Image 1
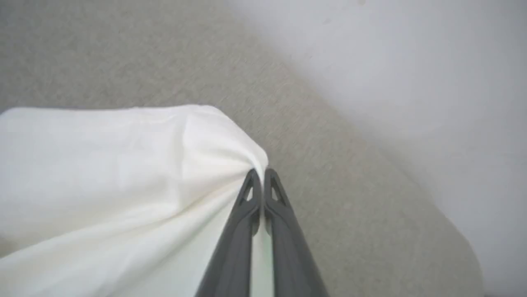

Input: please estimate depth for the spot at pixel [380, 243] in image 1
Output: Relative to the camera, the spot at pixel [380, 243] in image 1 sits at a depth of 22.1 cm.
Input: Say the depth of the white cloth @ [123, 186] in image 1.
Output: From the lens, the white cloth @ [123, 186] in image 1 is about 13.0 cm away.
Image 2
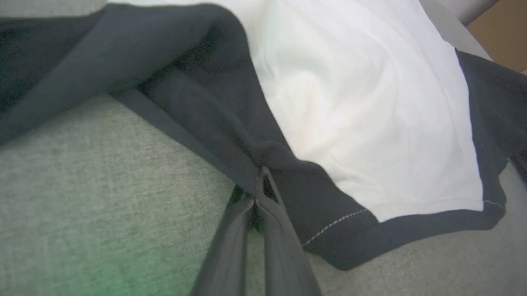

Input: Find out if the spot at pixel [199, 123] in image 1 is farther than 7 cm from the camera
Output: Yes
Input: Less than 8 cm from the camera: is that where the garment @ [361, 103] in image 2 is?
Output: No
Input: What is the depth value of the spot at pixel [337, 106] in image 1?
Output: The camera sees the spot at pixel [337, 106] in image 1 at a depth of 37.5 cm.
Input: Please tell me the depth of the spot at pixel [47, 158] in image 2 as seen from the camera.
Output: In camera coordinates, the spot at pixel [47, 158] in image 2 has a depth of 7.3 cm.
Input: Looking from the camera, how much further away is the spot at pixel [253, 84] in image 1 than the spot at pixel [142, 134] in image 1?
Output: Compared with the spot at pixel [142, 134] in image 1, the spot at pixel [253, 84] in image 1 is farther from the lens by 6.4 cm.
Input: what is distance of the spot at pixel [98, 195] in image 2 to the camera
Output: The spot at pixel [98, 195] in image 2 appears at a camera distance of 7.4 cm.
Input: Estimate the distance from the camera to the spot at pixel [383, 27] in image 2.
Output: The range from the camera to the spot at pixel [383, 27] in image 2 is 18.2 cm.
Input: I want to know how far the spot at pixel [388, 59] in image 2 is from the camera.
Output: From the lens, the spot at pixel [388, 59] in image 2 is about 16.1 cm away.
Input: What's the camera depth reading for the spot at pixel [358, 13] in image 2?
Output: Seen from the camera, the spot at pixel [358, 13] in image 2 lies at a depth of 18.1 cm.
